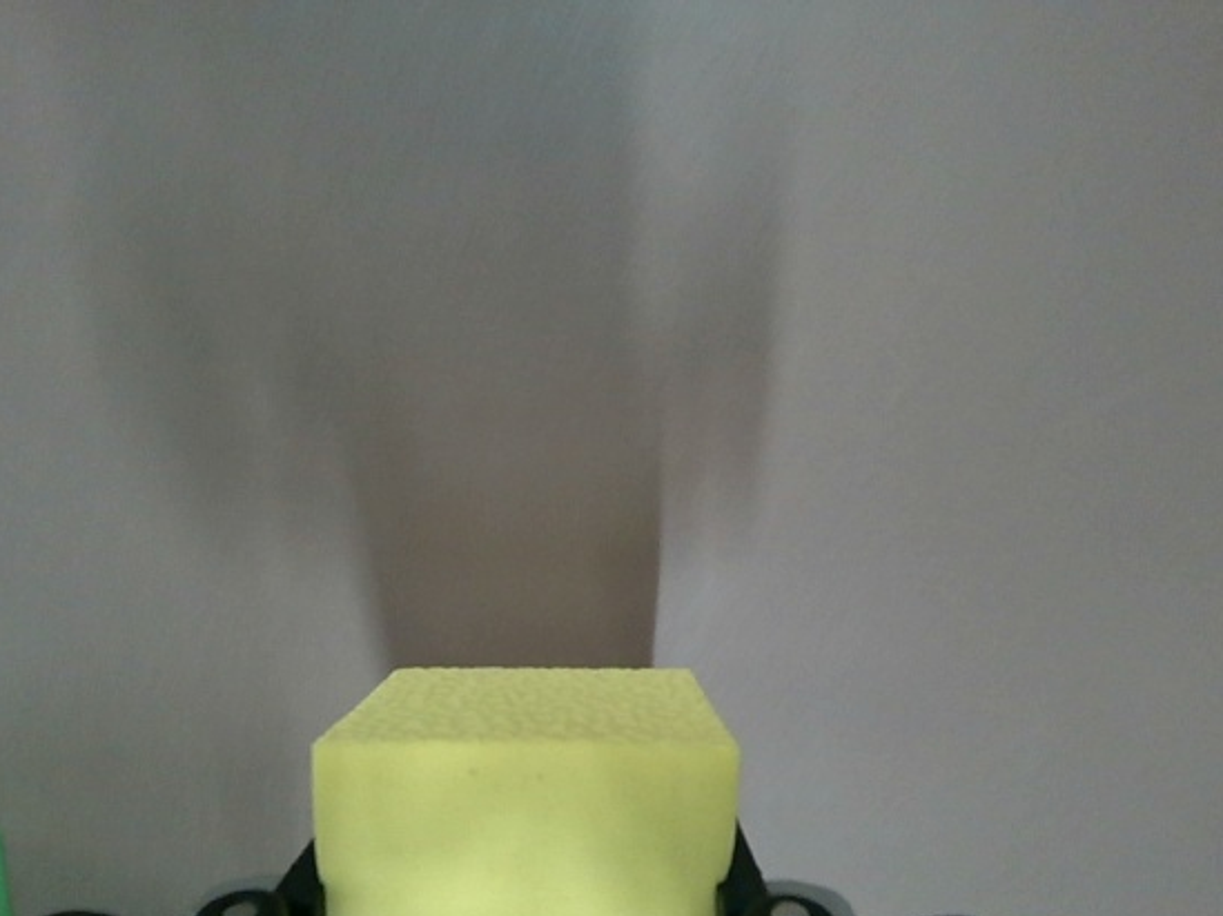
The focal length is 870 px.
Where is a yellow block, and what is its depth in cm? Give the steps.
Position in the image: (526, 823)
Endpoints: (321, 869), (725, 869)
Size in the image = 725 − 321 = 404 px
Real size ≈ 5.8 cm
Depth = focal length × real size ÷ size in the image = 870 × 5.8 ÷ 404 = 12.5 cm
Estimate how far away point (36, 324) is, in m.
0.18
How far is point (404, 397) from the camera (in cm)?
19.2
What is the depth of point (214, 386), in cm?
18.9
